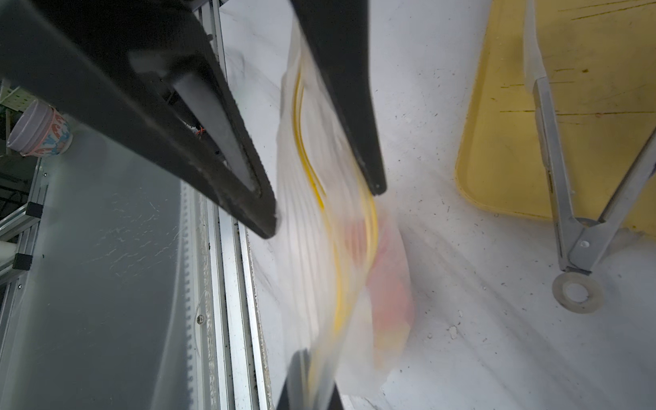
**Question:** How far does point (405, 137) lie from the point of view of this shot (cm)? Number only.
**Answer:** 30.2

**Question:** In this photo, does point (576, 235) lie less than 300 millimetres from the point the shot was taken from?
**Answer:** Yep.

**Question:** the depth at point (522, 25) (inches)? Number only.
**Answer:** 11.6

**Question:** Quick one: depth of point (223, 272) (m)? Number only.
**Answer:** 0.336

